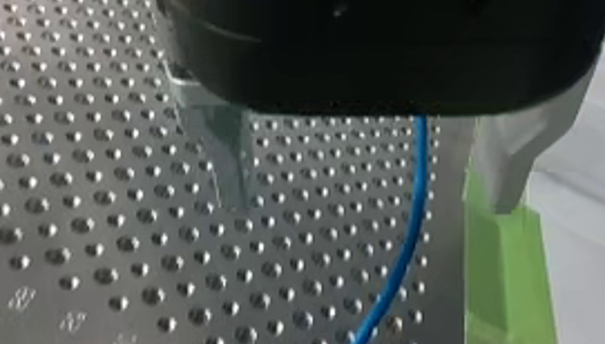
(1) The spot at pixel (224, 313) — depth? Report lengths in mm.
Solution: Around 273 mm
(2) What's the depth of the spot at pixel (235, 226) in this frame? Report lengths in mm.
Solution: Around 318 mm
(3) Tell me the distance between the camera and the spot at pixel (552, 231). Report lengths in mm.
Solution: Around 414 mm
(4) Depth reading at the spot at pixel (150, 16)? Report lengths in mm.
Solution: Around 439 mm
